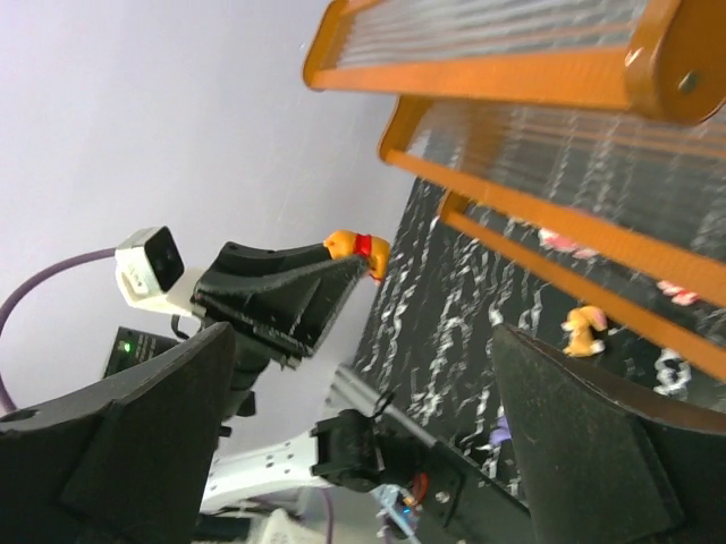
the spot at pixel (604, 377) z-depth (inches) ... 3.7
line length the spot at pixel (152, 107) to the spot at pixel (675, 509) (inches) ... 31.1
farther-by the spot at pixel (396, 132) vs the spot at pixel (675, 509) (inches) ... 21.1
